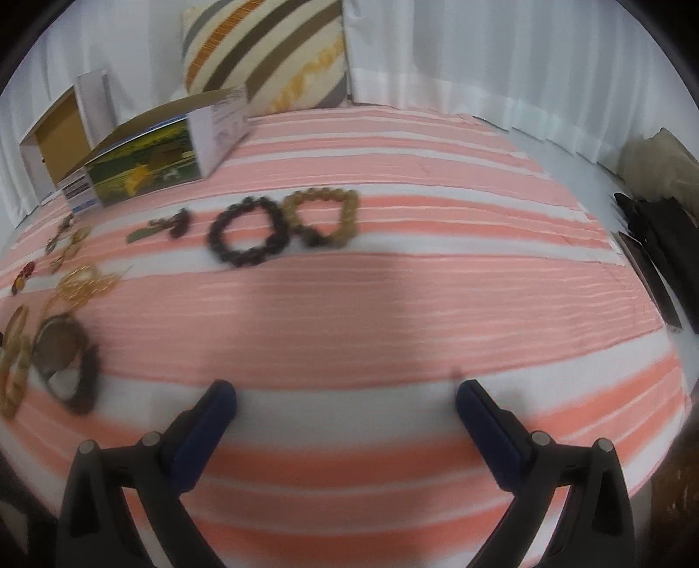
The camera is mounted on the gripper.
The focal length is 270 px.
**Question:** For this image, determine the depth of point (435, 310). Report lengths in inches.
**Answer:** 5.4 inches.

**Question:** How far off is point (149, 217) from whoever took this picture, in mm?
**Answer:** 214 millimeters.

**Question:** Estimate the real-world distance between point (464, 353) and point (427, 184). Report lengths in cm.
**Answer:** 17.9 centimeters.

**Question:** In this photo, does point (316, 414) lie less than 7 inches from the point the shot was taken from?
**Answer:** Yes.

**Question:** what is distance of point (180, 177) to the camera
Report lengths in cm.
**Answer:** 24.6 centimeters.

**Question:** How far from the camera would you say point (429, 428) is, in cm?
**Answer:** 9.9 centimeters.

